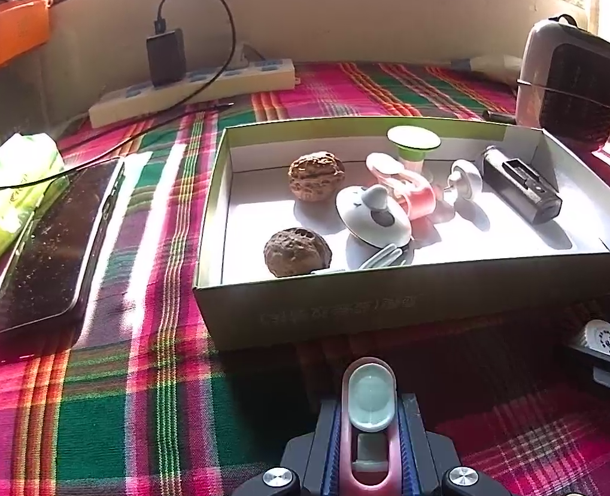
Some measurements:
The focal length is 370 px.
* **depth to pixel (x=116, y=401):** 130 millimetres
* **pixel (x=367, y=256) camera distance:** 180 millimetres
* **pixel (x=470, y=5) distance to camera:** 474 millimetres
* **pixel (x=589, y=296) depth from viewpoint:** 152 millimetres
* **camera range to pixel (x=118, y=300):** 172 millimetres
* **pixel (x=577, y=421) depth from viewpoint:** 107 millimetres
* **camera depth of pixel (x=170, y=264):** 188 millimetres
